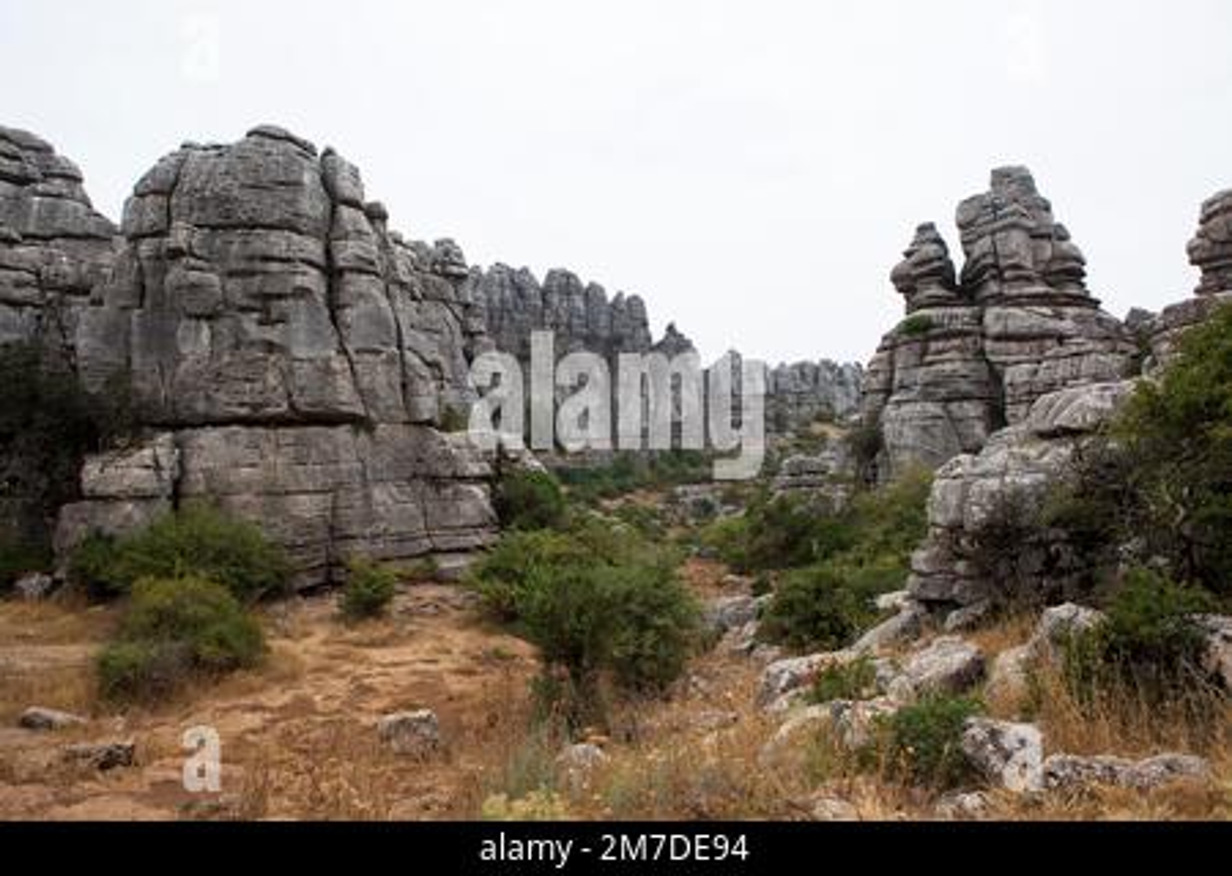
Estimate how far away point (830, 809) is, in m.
4.645
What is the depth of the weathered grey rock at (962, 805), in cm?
464.6
